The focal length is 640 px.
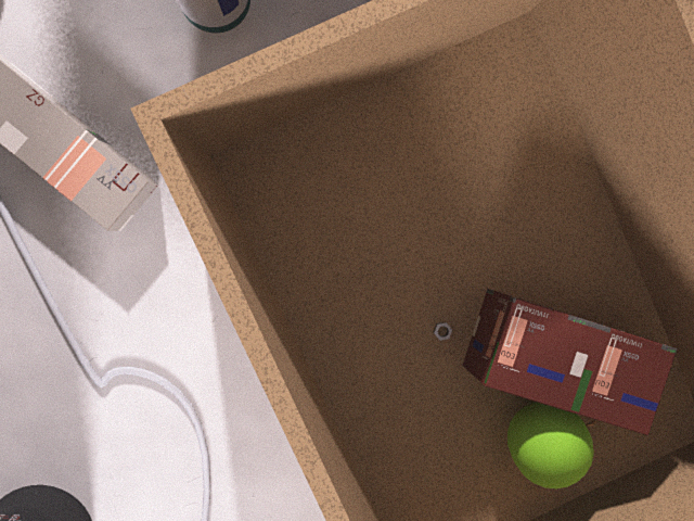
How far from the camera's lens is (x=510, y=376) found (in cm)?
45.3

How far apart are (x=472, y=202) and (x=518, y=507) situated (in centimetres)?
25.3

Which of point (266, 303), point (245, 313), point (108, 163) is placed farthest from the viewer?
point (108, 163)

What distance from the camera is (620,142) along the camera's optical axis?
1.527 feet

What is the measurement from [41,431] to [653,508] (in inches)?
18.51

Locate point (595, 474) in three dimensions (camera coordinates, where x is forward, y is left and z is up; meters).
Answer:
(0.532, -0.206, -0.177)

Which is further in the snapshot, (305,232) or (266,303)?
(305,232)

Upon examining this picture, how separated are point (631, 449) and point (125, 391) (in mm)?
415

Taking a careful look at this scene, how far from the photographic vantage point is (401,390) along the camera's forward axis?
519 millimetres

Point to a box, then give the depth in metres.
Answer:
(568, 361), 0.455 metres

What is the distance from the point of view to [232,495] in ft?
1.700

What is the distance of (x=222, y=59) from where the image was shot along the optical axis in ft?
1.640

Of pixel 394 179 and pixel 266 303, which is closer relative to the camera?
pixel 266 303

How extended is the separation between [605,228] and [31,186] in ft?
1.490

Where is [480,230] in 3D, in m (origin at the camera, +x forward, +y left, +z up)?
(0.516, -0.107, 0.024)

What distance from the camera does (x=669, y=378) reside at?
0.532 meters

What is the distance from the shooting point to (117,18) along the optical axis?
494 millimetres

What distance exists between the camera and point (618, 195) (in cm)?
50.4
